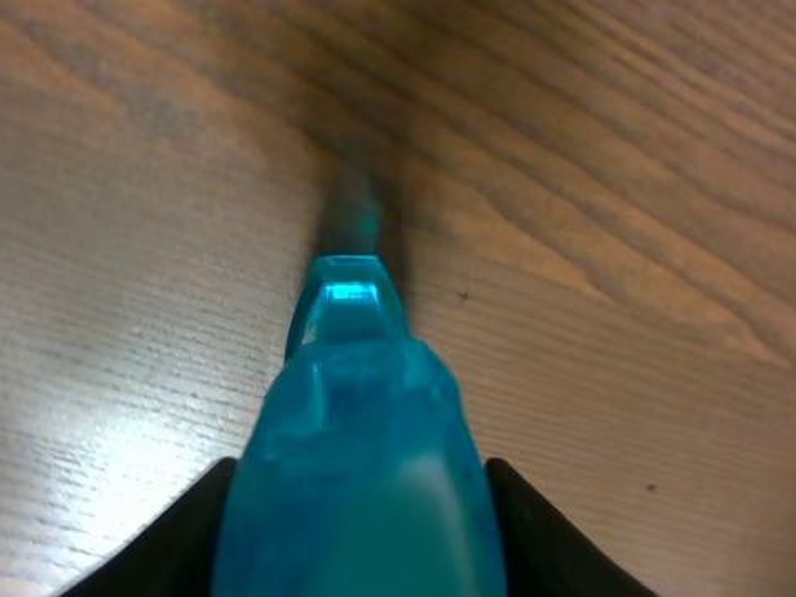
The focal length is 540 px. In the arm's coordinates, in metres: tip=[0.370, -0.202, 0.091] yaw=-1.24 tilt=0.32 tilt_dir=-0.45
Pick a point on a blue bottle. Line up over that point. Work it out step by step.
Blue bottle: at (360, 514)
Where the gripper would land: (285, 332)
Error right in the picture ≈ -0.003 m
Error up in the picture ≈ 0.010 m (measured in the arm's xy plane; from this camera angle, the point appears below the landing spot)
Picture right, in the arm's axes = (cos(yaw), sin(yaw)) = (cos(-1.24), sin(-1.24)) = (0.325, -0.946)
Picture up, in the arm's axes = (-sin(yaw), cos(yaw)) = (0.946, 0.325)
Move = error right × picture right + error up × picture up = -0.003 × (0.325, -0.946) + 0.010 × (0.946, 0.325) = (0.008, 0.006) m
Goal = tip + move = (0.370, -0.202) + (0.008, 0.006) = (0.378, -0.196) m
Length of the move = √(0.008² + 0.006²) = 0.010 m
Lined up already (within 0.02 m)? 0.010 < 0.02, so yes
